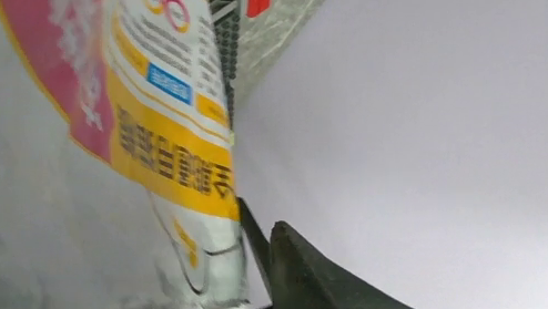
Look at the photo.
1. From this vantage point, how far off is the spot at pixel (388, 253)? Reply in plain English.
In this image, the depth of the spot at pixel (388, 253) is roughly 0.769 m.
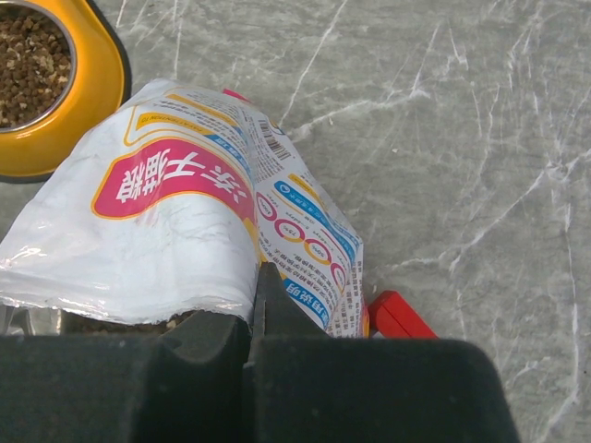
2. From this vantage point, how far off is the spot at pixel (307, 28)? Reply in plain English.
In this image, the depth of the spot at pixel (307, 28) is roughly 0.460 m.
